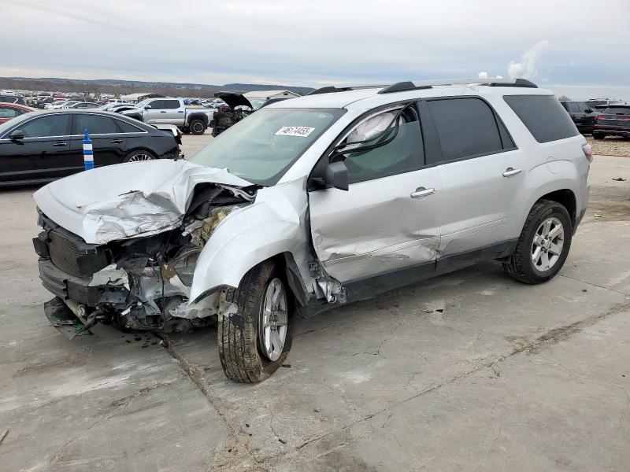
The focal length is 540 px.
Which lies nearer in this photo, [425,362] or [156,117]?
[425,362]

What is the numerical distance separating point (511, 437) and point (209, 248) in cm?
191

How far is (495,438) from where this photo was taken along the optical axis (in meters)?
2.80

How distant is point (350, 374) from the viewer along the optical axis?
11.4ft

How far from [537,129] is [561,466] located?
126 inches

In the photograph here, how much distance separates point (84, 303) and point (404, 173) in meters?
2.32

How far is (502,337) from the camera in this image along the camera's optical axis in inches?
158

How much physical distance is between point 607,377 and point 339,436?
1846mm

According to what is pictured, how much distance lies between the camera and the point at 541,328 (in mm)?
4156

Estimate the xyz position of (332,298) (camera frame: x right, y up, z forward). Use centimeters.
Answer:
(12, -42, 363)

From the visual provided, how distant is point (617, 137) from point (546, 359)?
23.1m

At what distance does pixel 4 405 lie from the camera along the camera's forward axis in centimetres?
316

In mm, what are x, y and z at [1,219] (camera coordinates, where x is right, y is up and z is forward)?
(-4498, 243, 7688)

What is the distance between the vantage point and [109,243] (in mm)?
3229

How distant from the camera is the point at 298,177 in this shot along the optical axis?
3.47 m

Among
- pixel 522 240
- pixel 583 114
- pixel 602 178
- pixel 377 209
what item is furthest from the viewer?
pixel 583 114

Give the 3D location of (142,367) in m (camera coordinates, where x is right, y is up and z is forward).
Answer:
(-1.16, -0.89, 3.59)

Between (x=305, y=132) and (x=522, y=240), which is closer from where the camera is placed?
(x=305, y=132)

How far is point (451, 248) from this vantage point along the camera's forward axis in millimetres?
4242

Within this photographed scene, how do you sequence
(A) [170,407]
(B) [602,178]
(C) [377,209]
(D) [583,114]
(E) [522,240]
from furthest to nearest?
(D) [583,114], (B) [602,178], (E) [522,240], (C) [377,209], (A) [170,407]

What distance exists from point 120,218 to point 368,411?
188cm

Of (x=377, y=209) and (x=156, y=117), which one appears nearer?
(x=377, y=209)

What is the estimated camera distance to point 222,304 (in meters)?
3.14
